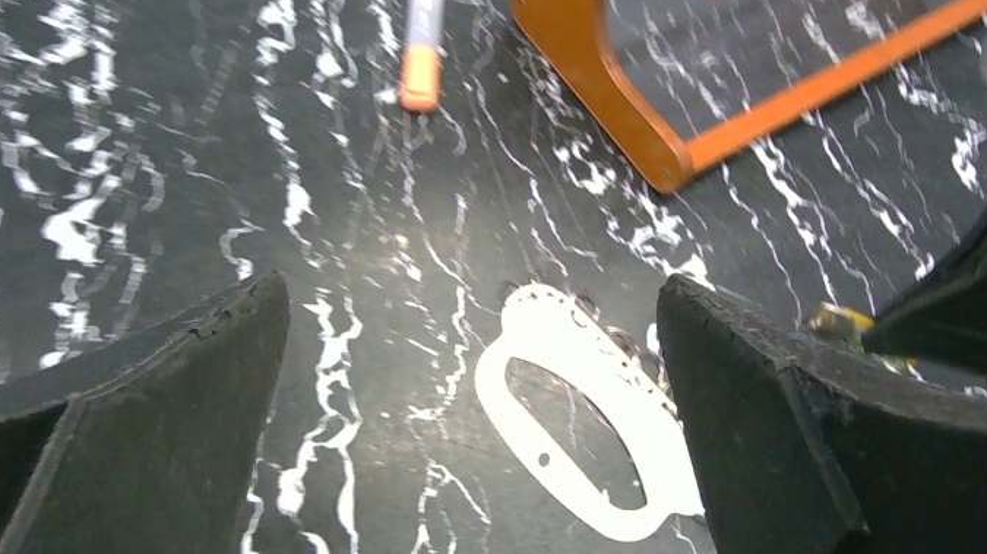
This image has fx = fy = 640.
Prompt: Tell me the sideways offset of the orange-and-grey tube relative to the end effector. Use centimeters.
Response: 3.9 cm to the left, roughly.

Prompt: How far off is the orange-and-grey tube from whoever took this picture in centimeters?
Response: Estimated at 43.9 cm.

